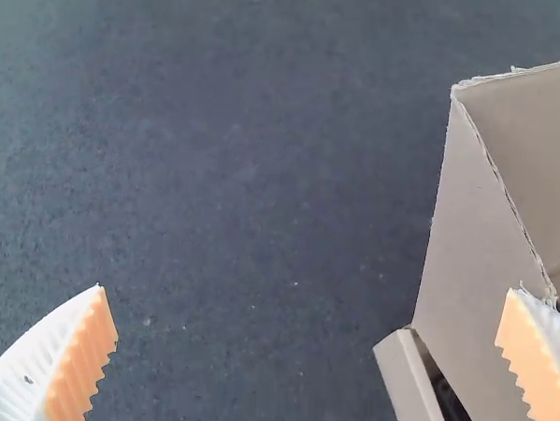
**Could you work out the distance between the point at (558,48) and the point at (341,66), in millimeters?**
Approximately 206 mm

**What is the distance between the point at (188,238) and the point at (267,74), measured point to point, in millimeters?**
Approximately 134 mm

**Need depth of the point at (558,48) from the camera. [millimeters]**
Approximately 379 mm

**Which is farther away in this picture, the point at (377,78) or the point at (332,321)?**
The point at (377,78)

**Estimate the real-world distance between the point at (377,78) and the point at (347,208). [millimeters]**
Approximately 107 mm

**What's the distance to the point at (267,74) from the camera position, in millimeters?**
Approximately 367 mm

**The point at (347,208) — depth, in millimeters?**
Approximately 327 mm

